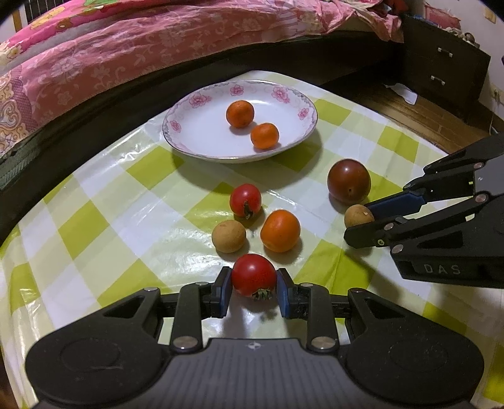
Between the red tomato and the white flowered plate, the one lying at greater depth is the white flowered plate.
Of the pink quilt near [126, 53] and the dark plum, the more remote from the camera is the pink quilt.
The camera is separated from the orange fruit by seven inches.
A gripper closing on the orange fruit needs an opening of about one inch.
